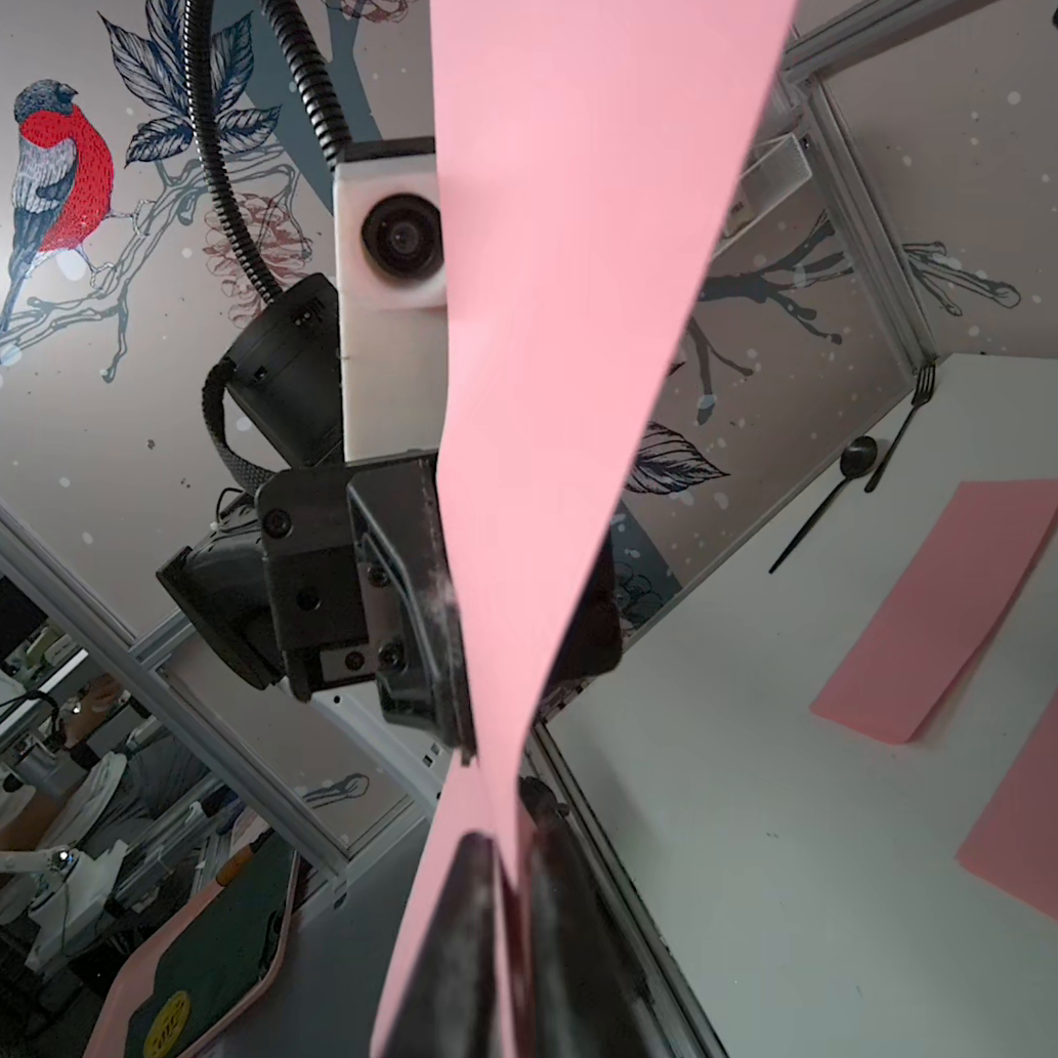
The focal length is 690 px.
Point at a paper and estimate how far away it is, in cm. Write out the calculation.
Location: (932, 625)
Edges: (904, 572), (994, 632)
Span in pixels = √((994 − 904)² + (632 − 572)²) = 108 px
True span ≈ 9.4 cm
Distance from the camera = focal length × true span ÷ span in pixels = 690 × 9.4 ÷ 108 = 60.1 cm
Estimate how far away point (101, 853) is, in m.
1.341
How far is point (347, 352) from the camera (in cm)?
19.1
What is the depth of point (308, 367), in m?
0.260
